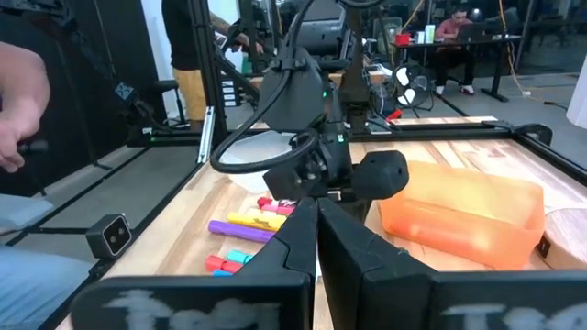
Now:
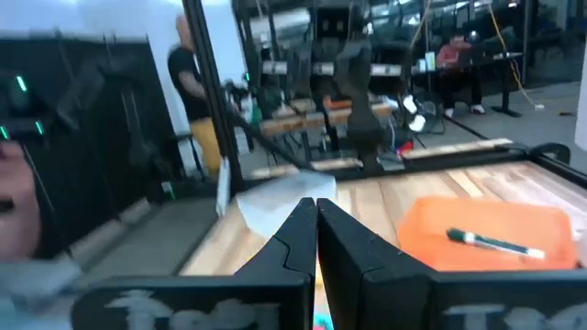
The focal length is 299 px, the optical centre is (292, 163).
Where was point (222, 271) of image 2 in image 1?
[200, 218]
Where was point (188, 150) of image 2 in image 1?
[172, 97]
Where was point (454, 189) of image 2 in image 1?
[437, 159]
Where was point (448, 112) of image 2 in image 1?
[439, 89]
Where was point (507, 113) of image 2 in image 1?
[495, 96]
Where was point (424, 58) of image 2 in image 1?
[423, 30]
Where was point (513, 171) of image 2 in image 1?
[495, 148]
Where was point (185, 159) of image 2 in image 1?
[168, 106]
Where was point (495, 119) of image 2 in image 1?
[483, 101]
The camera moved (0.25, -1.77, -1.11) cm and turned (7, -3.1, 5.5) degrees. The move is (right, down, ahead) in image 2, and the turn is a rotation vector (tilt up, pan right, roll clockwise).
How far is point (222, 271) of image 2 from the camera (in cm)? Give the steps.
In image 1: (200, 218)
Lens distortion: small
Without the rotation = (200, 218) rotated by (-7, 3.1, -5.5) degrees = (222, 264)
Shift in y = 264 - 271 = -7 px, too small to triangulate
Depth by eye ≈ 49.9 cm
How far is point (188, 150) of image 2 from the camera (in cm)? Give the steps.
In image 1: (172, 97)
Lens distortion: small
Without the rotation = (172, 97) rotated by (-7, 3.1, -5.5) degrees = (188, 146)
Shift in y = 146 - 150 = -4 px, too small to triangulate
Depth by eye ≈ 363.7 cm
